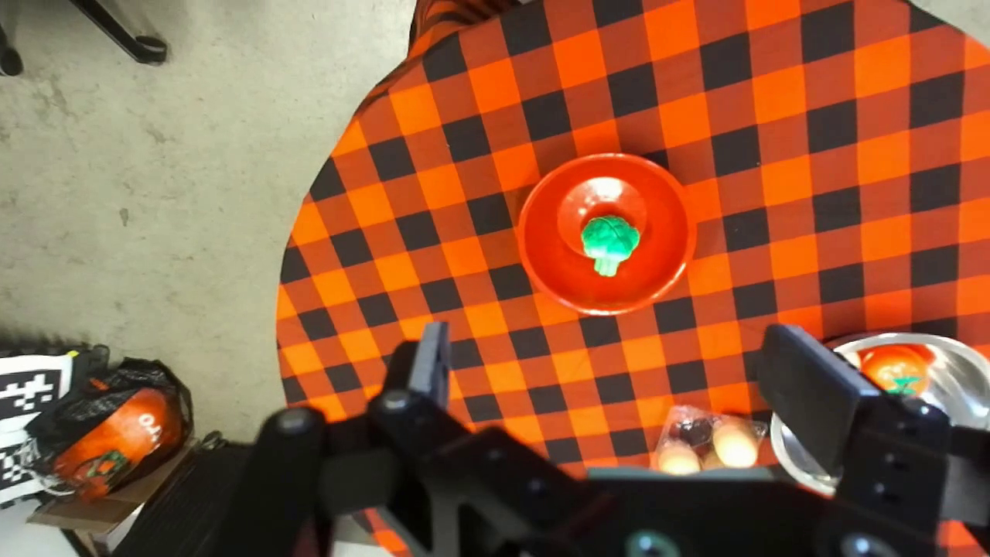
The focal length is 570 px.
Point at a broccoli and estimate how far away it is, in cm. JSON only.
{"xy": [610, 241], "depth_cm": 53.8}
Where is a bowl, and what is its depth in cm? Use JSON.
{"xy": [657, 279], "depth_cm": 55.7}
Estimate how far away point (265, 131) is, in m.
1.340
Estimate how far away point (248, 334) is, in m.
1.635
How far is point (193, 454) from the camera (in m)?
1.810
